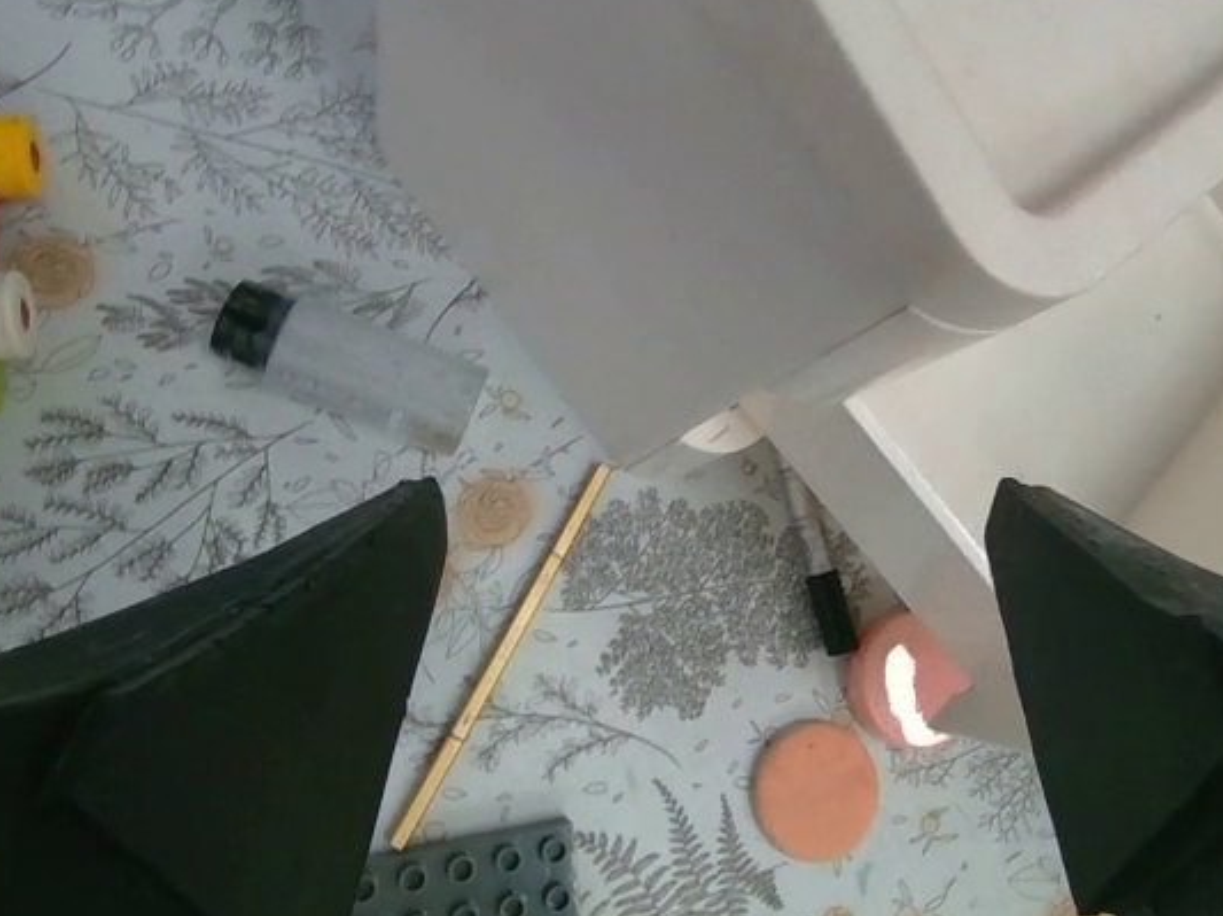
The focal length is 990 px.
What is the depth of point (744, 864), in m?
0.379
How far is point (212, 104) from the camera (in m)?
0.375
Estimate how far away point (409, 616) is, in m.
0.137
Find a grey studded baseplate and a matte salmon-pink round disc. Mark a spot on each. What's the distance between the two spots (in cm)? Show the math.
Grey studded baseplate: at (480, 878), depth ~ 34.1 cm
Matte salmon-pink round disc: at (818, 783), depth ~ 38.8 cm
Offset across the image ~ 12.2 cm
Depth offset = 38.8 - 34.1 = 4.7 cm
Straight-line distance = sqrt(offset across the image**2 + depth offset**2) = sqrt(12.2**2 + 4.7**2) = 13.1 cm
